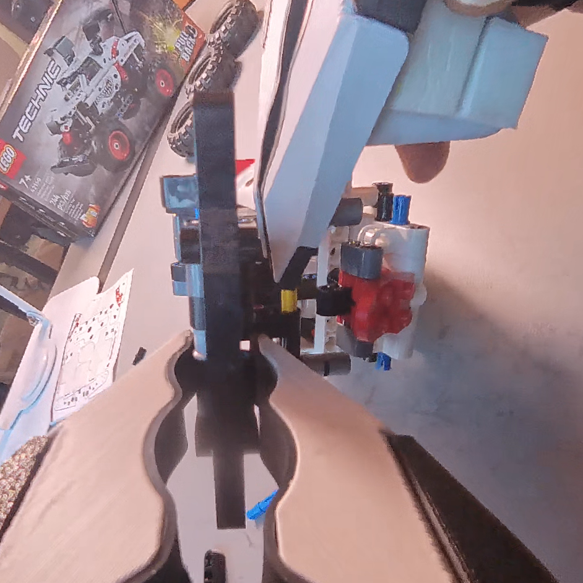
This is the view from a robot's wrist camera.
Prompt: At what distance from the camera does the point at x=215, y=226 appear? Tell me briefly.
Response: Maybe 4.2 inches.

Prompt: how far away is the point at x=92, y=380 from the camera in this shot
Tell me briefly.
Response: 16.5 inches from the camera.

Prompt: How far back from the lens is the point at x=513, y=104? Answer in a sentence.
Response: It's roughly 5.5 inches from the lens.

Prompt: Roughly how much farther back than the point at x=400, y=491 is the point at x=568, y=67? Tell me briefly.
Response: 6.6 inches, approximately.

